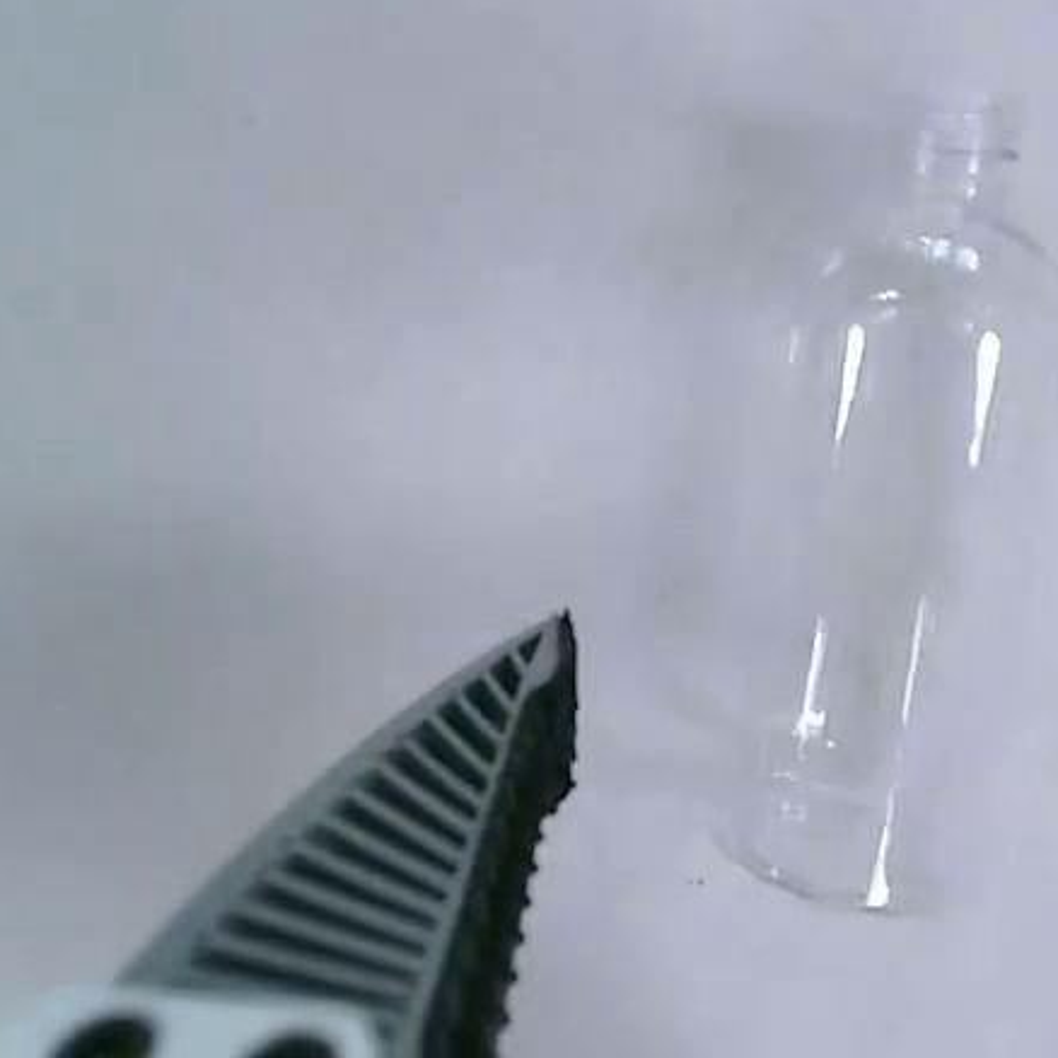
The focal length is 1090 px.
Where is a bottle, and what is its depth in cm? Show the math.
Location: (892, 407)
Edge pixels: (839, 905), (925, 105)
Apparent size = sqrt((925 - 839)^2 + (905 - 105)^2) = 805 px
Physical size ≈ 13.6 cm
Distance = focal length * physical size / apparent size = 1090 * 13.6 / 805 = 18.4 cm
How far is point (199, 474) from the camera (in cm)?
18.5
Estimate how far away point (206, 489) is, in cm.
18.5
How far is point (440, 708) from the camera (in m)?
0.107
